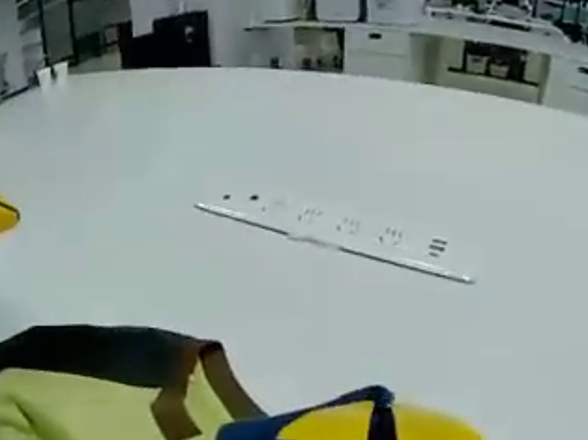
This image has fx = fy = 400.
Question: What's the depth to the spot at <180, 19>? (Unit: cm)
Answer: 231.5 centimetres.

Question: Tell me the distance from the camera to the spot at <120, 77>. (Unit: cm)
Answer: 118.3 centimetres.

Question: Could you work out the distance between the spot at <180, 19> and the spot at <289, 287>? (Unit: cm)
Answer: 254.9 centimetres.

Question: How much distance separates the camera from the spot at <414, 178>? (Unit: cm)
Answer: 44.7 centimetres.

